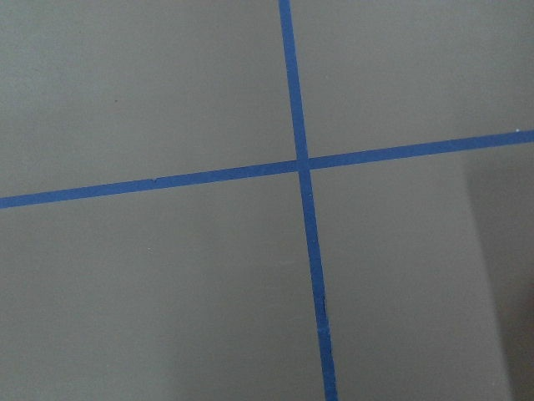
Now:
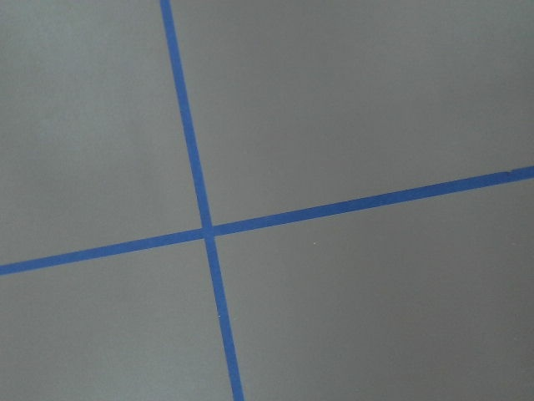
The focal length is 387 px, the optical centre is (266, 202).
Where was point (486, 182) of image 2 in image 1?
[138, 189]
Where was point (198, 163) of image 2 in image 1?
out of view
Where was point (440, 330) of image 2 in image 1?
[81, 330]
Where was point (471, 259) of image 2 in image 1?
[117, 261]
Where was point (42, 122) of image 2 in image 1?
out of view
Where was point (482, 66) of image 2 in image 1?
[148, 82]
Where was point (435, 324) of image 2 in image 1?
[78, 324]
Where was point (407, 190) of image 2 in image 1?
[70, 191]
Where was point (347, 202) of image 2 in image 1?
[17, 199]
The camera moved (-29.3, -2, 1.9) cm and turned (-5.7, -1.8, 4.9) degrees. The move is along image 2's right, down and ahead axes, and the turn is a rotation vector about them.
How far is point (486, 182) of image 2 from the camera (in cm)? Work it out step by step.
In image 1: (138, 189)
Lens distortion: small
Corrected for the turn = (138, 189) rotated by (5.7, 1.8, -4.9) degrees = (148, 161)
Shift in x = 148 - 486 = -338 px
Pixels from centre = 148 - 266 = -118 px
Depth = (focal length * move right - pixels from centre * move ahead) / shift = (387 * (-29.3) - (-118) * 1.9) / (-338) = (-11339.1 - (-224.2)) / (-338) = -11114.9 / (-338) = 32.9 cm
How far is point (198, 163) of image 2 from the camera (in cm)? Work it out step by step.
In image 1: out of view, so can't triangulate
Depth by eye ~ 36.5 cm
